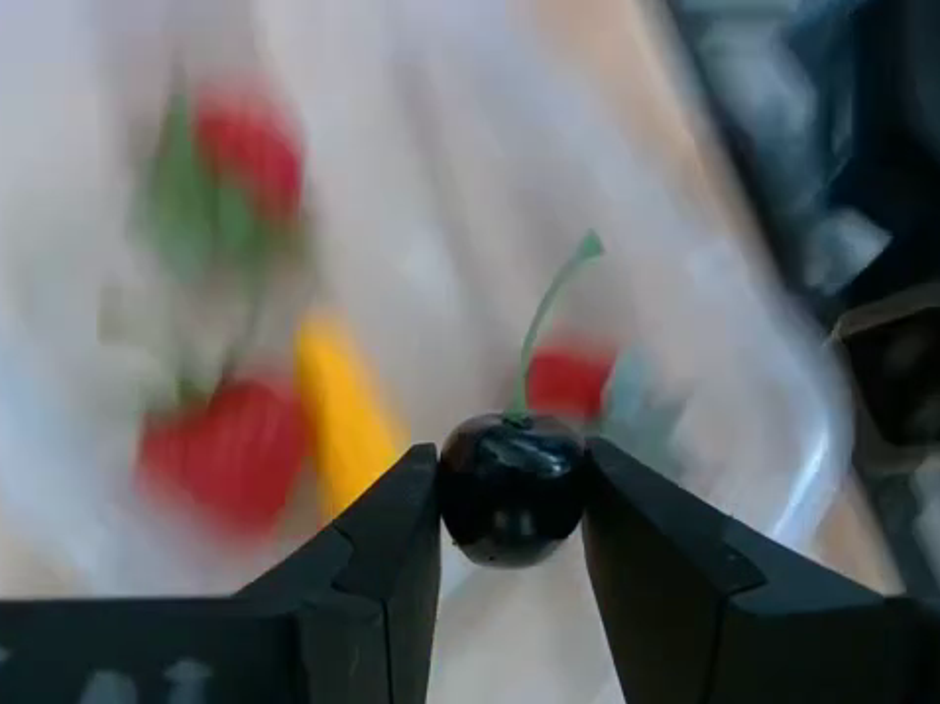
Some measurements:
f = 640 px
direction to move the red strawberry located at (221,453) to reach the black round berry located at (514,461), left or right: right
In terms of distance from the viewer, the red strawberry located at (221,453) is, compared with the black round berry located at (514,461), farther.
